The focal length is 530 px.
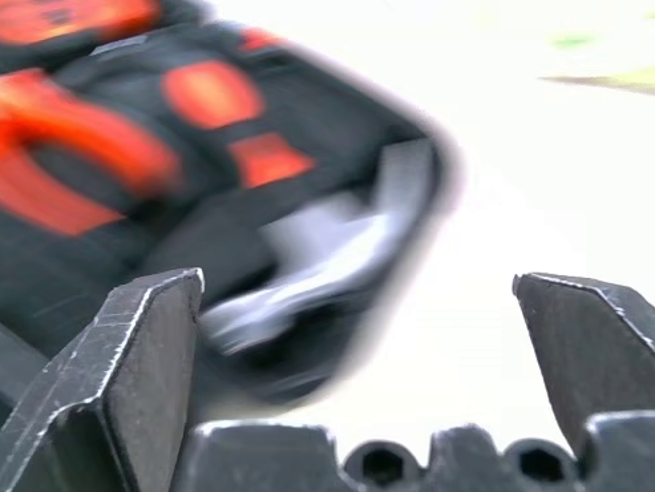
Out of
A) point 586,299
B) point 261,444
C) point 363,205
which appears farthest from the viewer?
point 363,205

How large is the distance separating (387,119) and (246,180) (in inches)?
2.59

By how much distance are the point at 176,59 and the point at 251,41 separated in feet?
0.114

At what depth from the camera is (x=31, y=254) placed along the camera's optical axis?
165 millimetres

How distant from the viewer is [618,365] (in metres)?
0.070

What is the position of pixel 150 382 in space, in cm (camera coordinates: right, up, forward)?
(-2.4, -1.9, 7.0)

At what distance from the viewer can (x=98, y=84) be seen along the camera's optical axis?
21.1 centimetres

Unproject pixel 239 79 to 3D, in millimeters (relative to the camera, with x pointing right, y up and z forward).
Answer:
(-37, 70, 221)

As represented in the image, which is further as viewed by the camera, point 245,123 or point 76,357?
point 245,123

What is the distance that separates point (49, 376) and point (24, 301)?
113mm

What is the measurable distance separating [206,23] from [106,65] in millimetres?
51

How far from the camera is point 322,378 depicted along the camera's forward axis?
6.23 inches

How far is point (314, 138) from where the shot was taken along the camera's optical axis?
0.681 ft

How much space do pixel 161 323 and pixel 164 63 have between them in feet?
0.570

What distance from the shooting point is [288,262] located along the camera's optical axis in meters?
0.177

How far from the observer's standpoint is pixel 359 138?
0.690 feet

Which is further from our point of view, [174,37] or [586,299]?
[174,37]

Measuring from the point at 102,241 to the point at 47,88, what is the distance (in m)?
0.079

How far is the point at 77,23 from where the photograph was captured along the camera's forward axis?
0.232 metres

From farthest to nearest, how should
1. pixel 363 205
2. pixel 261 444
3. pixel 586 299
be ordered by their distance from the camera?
pixel 363 205, pixel 586 299, pixel 261 444

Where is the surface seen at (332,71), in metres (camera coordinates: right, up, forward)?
(0.002, 0.075, 0.227)

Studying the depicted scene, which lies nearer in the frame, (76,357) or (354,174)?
(76,357)

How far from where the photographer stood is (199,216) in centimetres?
18.5
